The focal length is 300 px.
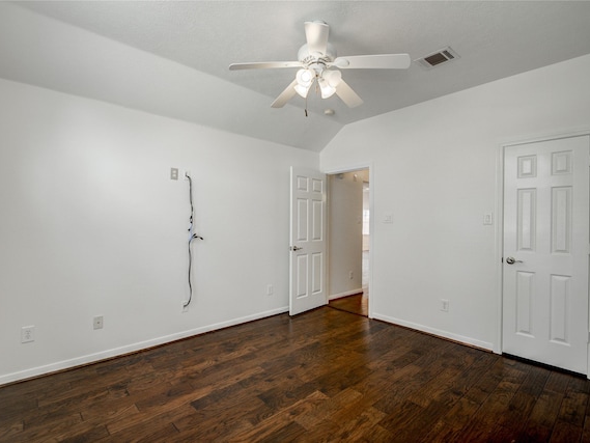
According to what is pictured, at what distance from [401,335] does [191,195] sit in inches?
113

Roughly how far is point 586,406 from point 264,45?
11.5ft

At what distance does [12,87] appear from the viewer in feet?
7.61

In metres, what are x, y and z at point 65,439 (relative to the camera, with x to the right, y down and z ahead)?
(-1.38, 1.31, 1.76)

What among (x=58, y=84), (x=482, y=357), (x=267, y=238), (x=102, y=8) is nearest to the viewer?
(x=102, y=8)

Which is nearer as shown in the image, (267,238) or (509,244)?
(509,244)

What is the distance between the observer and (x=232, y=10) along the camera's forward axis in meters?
1.95

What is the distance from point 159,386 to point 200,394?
374 millimetres

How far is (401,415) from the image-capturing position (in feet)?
6.69

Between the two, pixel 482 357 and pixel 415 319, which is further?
pixel 415 319

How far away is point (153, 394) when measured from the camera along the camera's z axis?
2228mm

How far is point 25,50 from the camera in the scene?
7.03 feet

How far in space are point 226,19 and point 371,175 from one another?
2.62 metres

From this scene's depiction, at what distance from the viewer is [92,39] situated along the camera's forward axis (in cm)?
222

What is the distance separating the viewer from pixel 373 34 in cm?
220

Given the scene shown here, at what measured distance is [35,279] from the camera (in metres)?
2.42

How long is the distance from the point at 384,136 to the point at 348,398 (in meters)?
3.05

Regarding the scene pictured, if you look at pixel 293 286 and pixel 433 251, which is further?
pixel 293 286

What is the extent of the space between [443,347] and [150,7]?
3849 mm

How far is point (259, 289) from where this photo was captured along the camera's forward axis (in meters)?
4.00

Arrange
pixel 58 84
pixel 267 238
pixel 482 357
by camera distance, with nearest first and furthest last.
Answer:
pixel 58 84, pixel 482 357, pixel 267 238

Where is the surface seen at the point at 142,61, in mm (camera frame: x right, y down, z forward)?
(-1299, -1359, 2507)

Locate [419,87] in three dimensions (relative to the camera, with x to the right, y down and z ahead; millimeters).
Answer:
(1289, -1390, 3139)
